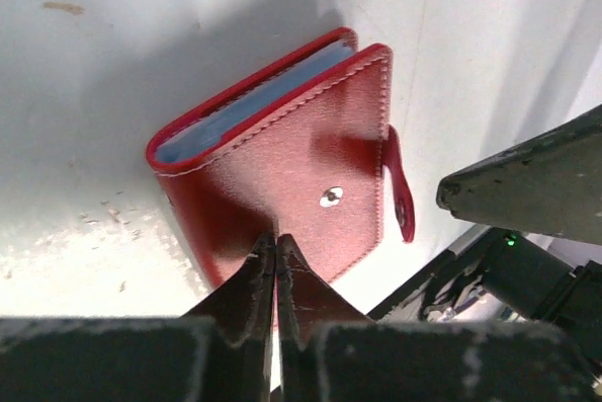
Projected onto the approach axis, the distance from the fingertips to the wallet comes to 0.6cm.
